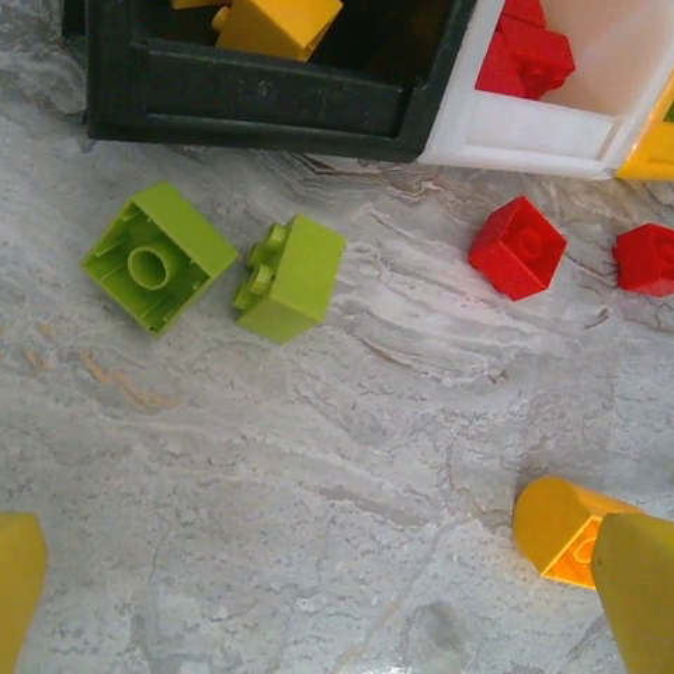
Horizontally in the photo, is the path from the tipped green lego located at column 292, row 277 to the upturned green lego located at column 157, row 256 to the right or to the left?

Left

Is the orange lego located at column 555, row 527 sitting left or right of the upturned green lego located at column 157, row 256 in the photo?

Right

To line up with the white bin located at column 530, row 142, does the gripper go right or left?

Right

